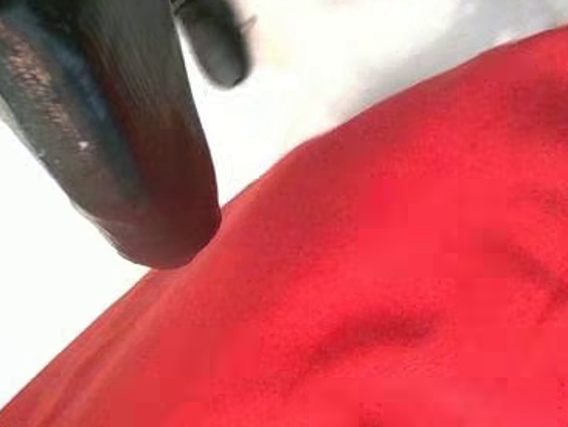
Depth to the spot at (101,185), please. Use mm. Roughly 70 millimeters.
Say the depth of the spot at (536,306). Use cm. Roughly 10 centimeters.
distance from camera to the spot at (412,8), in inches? Roughly 27 inches.
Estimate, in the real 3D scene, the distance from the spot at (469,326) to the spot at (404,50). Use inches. Roughly 25 inches.
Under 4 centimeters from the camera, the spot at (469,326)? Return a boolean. False
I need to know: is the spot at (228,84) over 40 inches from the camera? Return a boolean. False
